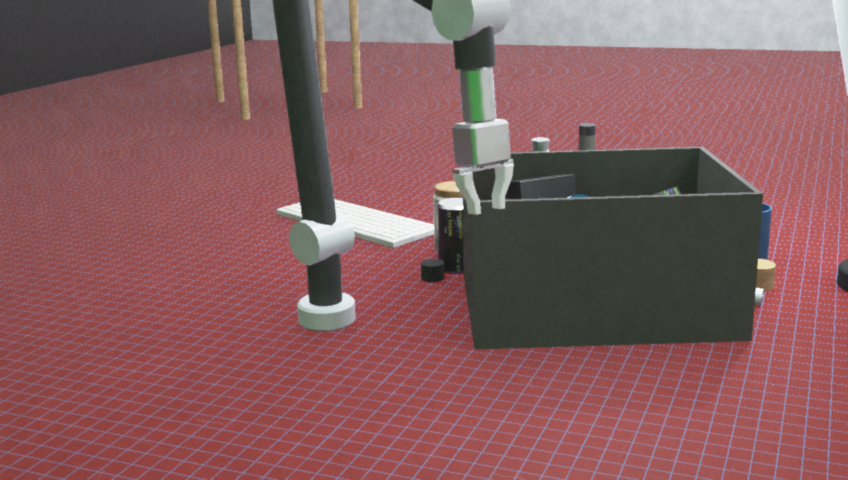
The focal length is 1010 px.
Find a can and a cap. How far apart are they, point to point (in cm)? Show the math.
Can: at (450, 234), depth ~ 173.9 cm
Cap: at (432, 270), depth ~ 171.9 cm
Offset in the image plane ~ 6.9 cm
Depth offset = 173.9 - 171.9 = 2.0 cm
Total distance = sqrt(offset in the image plane**2 + depth offset**2) = sqrt(6.9**2 + 2.0**2) = 7.2 cm
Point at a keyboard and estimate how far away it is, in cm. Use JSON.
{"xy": [373, 224], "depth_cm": 200.7}
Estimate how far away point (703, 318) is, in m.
1.443
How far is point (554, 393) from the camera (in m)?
1.313
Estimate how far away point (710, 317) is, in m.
1.443
